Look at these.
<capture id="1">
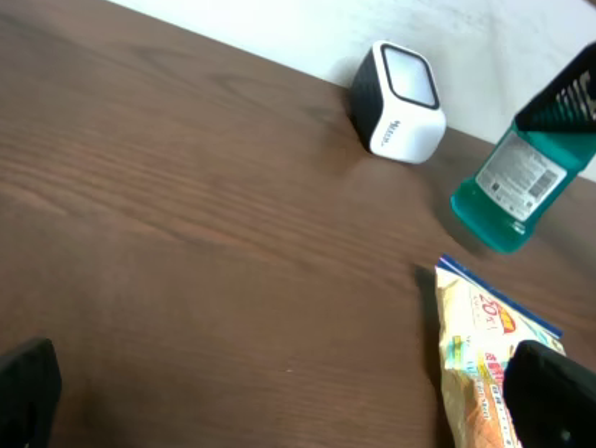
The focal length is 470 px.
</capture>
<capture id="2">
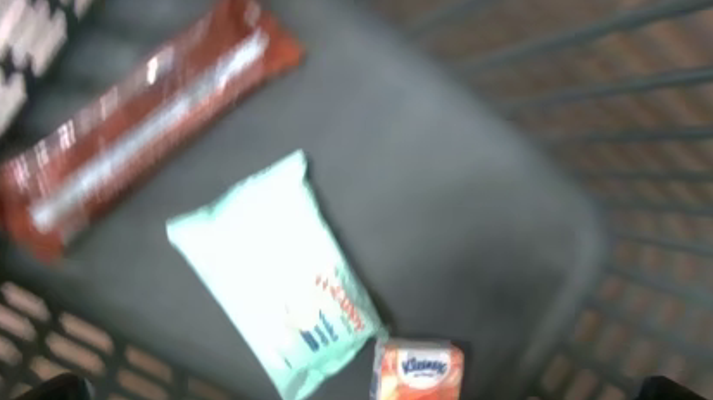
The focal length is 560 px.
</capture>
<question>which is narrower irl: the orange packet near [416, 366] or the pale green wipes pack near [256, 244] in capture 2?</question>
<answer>the orange packet</answer>
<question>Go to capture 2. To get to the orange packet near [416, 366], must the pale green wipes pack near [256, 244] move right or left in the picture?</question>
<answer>right</answer>
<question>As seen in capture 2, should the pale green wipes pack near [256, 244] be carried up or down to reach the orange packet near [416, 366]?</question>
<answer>down</answer>
